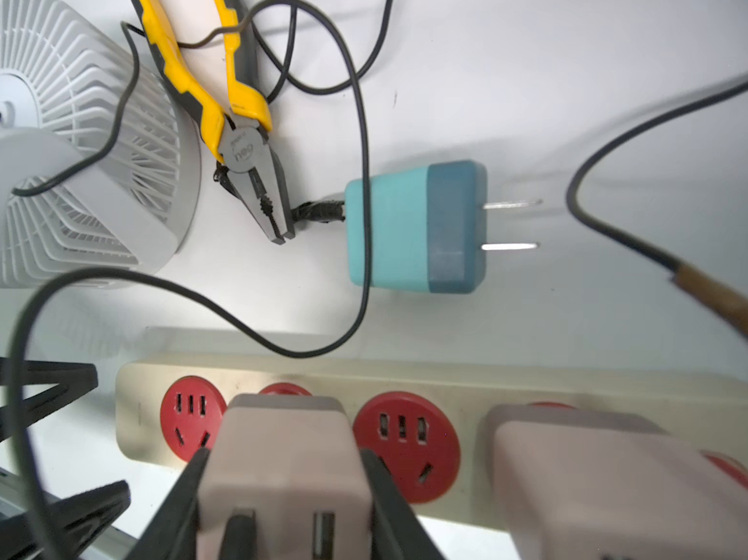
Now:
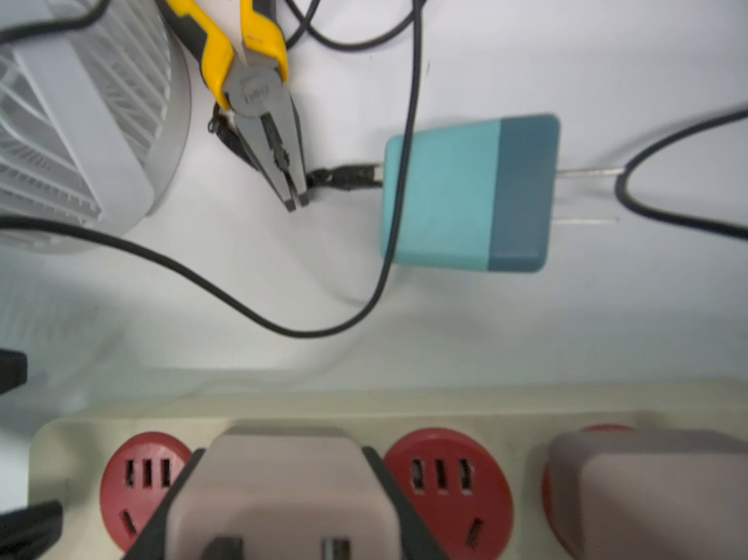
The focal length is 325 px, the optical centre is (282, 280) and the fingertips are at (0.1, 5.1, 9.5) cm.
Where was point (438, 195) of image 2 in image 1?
[385, 232]
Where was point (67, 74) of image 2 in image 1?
[100, 187]
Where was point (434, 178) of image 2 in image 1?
[381, 218]
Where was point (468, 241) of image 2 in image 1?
[411, 269]
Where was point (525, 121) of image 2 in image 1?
[447, 167]
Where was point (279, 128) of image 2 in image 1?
[263, 180]
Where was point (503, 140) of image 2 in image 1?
[430, 185]
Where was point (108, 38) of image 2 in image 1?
[125, 142]
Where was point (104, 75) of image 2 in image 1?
[127, 168]
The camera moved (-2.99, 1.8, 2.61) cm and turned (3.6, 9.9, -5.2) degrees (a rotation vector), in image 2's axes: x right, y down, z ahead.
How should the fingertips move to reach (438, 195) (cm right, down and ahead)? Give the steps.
Same point in image 1: (385, 232)
Lens distortion: small
Without the rotation = (385, 232) rotated by (-3.6, -9.9, 5.2) degrees = (328, 261)
Parallax in x = 328 - 438 = -110 px
Pixels from centre = 328 - 282 = 46 px
Depth = (focal length * move right - pixels from centre * move ahead) / parallax = (325 * (-2.99) - 46 * 2.61) / (-110) = (-971.75 - 120.06) / (-110) = -1091.81 / (-110) = 9.9 cm
Right of the camera: about 4.8 cm
Down from the camera: about -2.4 cm
From the fingertips = (right, down, depth) - fingertips = (4.8, -2.4, 9.9) - (0.1, 5.1, 9.5) = (4.7, -7.5, 0.4) cm
If I closed now, would that point be between the fingertips? no
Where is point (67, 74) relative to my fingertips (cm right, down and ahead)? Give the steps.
Same point in image 1: (100, 187)
Lens distortion: small
Without the rotation = (100, 187) rotated by (-3.6, -9.9, 5.2) degrees = (32, 179)
Parallax in y = 179 - 74 = 105 px
Pixels from centre = 179 - 280 = -101 px
Depth = (focal length * move down - pixels from centre * move ahead) / parallax = (325 * 1.8 - (-101) * 2.61) / 105 = (585 - (-263.61)) / 105 = 848.61 / 105 = 8.1 cm
Right of the camera: about -5.4 cm
Down from the camera: about -4.8 cm
From the fingertips = (right, down, depth) - fingertips = (-5.4, -4.8, 8.1) - (0.1, 5.1, 9.5) = (-5.5, -9.9, -1.4) cm
If I closed now, would that point be between the fingertips? no
